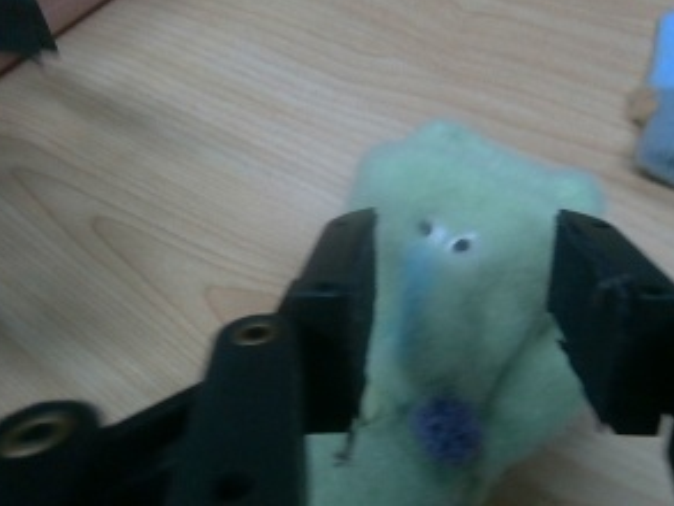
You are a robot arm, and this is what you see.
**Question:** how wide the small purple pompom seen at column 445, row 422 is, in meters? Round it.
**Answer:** 0.01 m

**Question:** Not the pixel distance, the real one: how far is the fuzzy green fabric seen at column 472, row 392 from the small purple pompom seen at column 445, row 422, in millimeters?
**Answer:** 8 mm

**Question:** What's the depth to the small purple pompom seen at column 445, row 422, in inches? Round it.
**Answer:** 4 in

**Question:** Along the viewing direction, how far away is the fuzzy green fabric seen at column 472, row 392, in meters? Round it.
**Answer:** 0.10 m

